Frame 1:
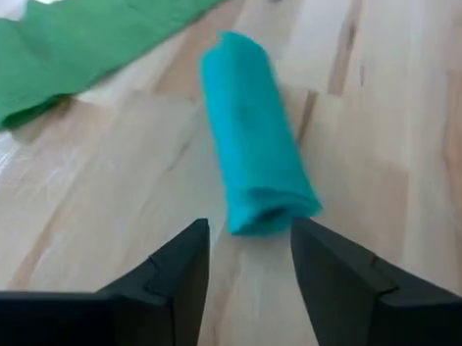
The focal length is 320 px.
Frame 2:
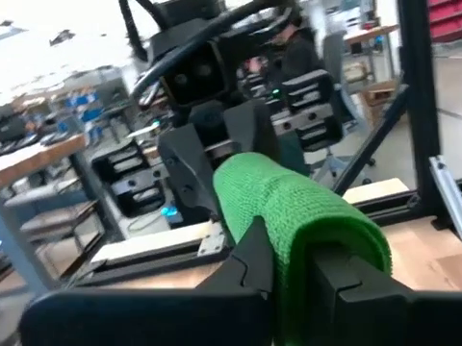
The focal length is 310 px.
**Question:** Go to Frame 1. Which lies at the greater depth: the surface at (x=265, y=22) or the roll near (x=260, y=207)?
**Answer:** the surface at (x=265, y=22)

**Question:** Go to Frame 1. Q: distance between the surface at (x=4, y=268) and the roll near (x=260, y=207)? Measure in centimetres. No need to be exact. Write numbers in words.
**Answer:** thirteen centimetres

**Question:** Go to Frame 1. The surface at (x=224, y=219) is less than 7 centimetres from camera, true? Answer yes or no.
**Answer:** no

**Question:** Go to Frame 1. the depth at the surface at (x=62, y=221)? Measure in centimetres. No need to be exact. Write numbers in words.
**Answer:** sixteen centimetres

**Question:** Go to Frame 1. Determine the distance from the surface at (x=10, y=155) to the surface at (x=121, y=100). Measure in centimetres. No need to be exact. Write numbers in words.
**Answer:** seven centimetres

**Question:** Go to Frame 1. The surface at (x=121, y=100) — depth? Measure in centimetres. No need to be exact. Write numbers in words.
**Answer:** twenty centimetres

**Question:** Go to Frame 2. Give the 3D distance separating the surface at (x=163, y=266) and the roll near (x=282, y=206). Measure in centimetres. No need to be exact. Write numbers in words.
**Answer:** sixty centimetres

